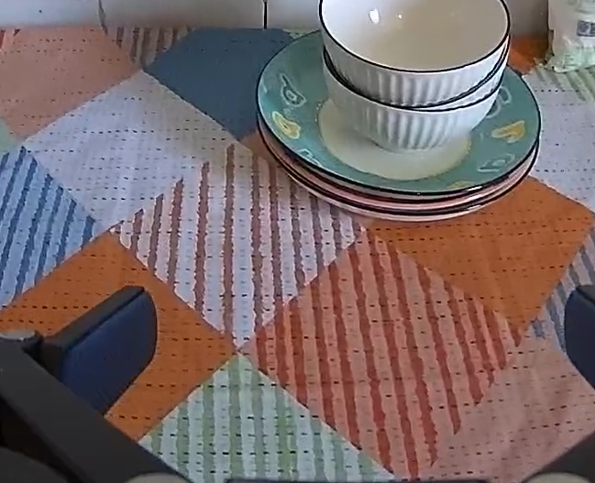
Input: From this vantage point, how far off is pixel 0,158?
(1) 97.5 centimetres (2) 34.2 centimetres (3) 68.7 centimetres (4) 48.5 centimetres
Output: 4
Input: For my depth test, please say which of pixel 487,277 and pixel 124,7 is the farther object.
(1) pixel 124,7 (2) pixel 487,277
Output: 1
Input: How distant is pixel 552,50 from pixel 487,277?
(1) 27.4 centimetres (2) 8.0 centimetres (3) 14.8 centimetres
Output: 1
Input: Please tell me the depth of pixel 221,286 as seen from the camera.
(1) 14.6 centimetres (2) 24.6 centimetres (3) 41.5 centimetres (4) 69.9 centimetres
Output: 3
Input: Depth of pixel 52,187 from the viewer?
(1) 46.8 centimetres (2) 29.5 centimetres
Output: 1
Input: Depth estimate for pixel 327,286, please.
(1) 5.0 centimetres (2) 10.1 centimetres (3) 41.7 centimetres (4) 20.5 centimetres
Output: 3
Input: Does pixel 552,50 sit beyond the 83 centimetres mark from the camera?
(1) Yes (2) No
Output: 2
